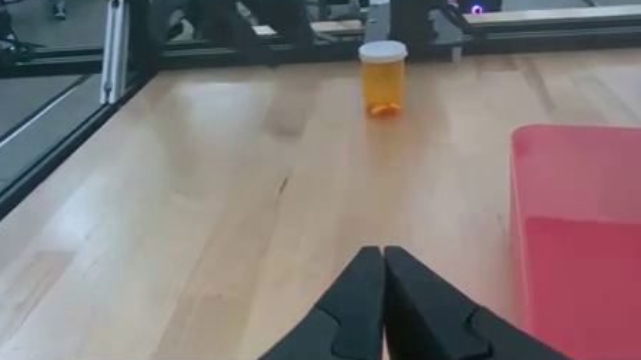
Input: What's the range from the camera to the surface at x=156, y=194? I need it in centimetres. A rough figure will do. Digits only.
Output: 39
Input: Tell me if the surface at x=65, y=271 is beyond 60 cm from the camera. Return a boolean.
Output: False
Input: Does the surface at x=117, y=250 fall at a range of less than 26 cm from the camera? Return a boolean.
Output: False
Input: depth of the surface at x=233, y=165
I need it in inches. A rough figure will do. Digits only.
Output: 16
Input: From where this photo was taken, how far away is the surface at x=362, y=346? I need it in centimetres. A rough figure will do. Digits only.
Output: 6
